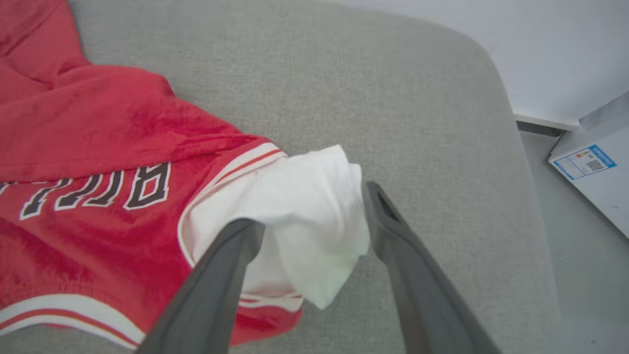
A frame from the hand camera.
[request] Compare pixel column 178, row 142 with pixel column 116, row 238: which one is closer to the camera?
[reply] pixel column 116, row 238
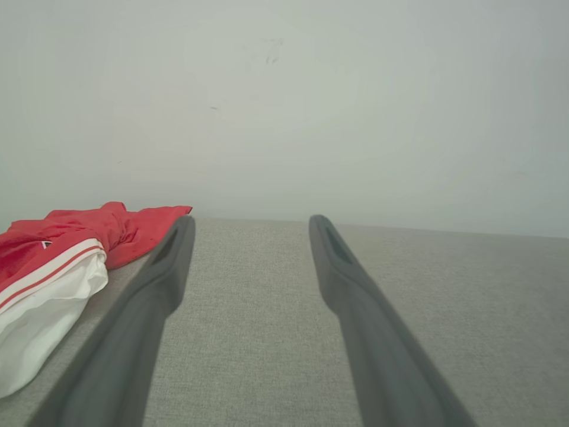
[request] Compare pixel column 536, row 410 with pixel column 47, row 98: which one is closer to the camera?
[reply] pixel column 536, row 410
